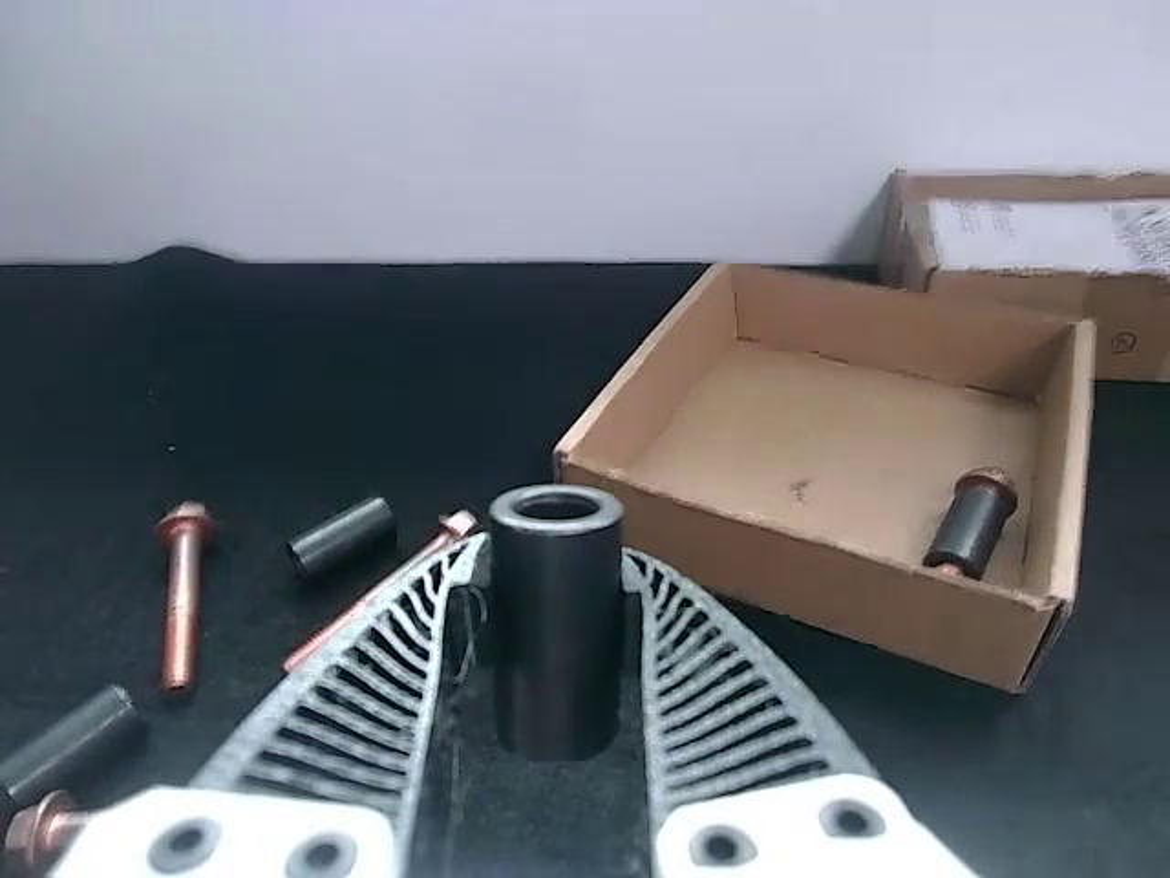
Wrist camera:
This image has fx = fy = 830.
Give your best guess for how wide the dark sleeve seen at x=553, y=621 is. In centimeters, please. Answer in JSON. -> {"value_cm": 1.9}
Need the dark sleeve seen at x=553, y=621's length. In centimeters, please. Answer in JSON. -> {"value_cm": 4.0}
